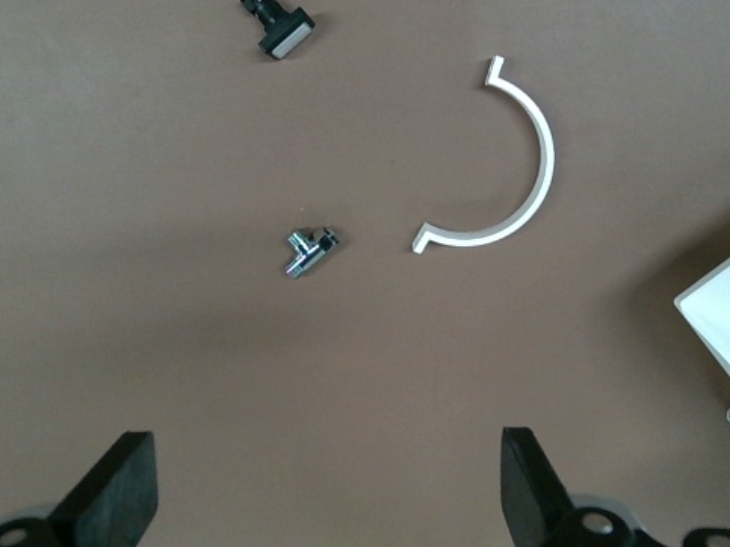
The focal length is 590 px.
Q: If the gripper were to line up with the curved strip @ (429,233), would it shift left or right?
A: right
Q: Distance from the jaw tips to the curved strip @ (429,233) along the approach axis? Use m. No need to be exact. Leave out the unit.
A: 0.40
